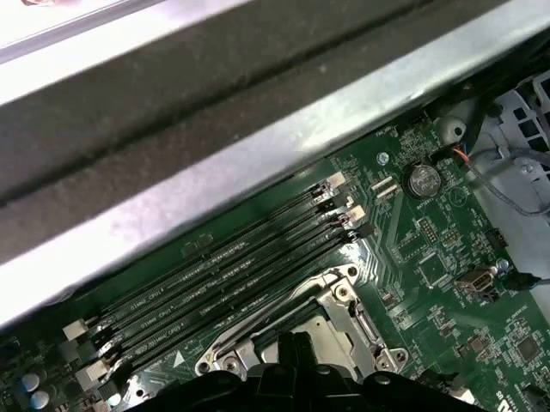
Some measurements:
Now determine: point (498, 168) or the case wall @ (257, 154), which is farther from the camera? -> Point (498, 168), by depth.
